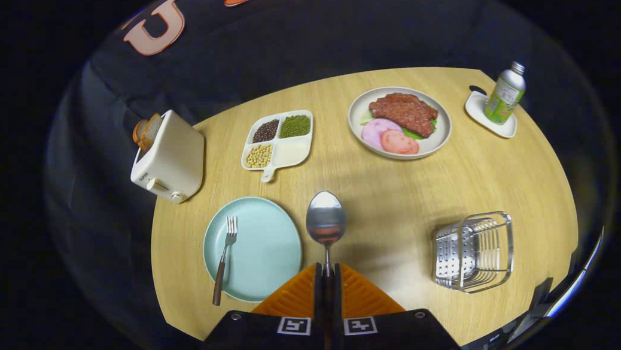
> What distance separates the metal spoon located at (326, 220) from the camera? Roughly is fine.
The camera sees the metal spoon located at (326, 220) at a depth of 15 centimetres.
> Compute the depth of the wooden table located at (395, 202) in camera coordinates. Roughly is fine.
The wooden table located at (395, 202) lies at roughly 27 centimetres from the camera.
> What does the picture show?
A wide-angle view of a gripper over a wooden table set with plates, food, cutlery, a toaster, a wire basket and a bottle.
> distance from camera to the pale blue plate located at (264, 250)? Roughly is fine.
The camera sees the pale blue plate located at (264, 250) at a depth of 30 centimetres.
> What's the depth to the fork located at (224, 256)? Roughly is fine.
The camera is separated from the fork located at (224, 256) by 29 centimetres.
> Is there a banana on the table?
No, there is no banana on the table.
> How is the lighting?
Bright on the table, dark around the edges.
